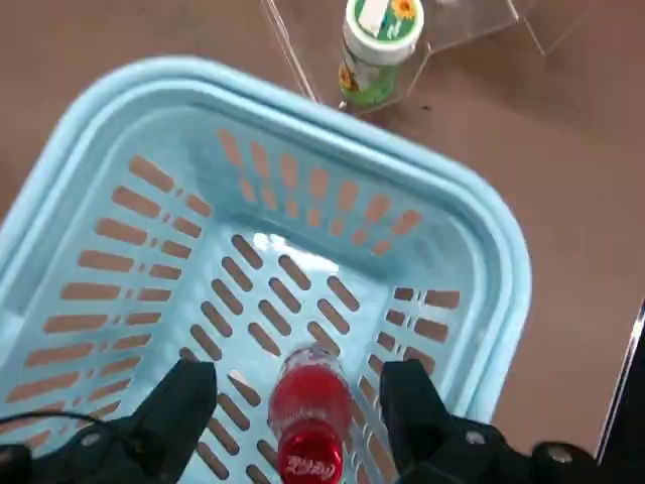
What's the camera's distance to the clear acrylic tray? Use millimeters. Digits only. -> 382
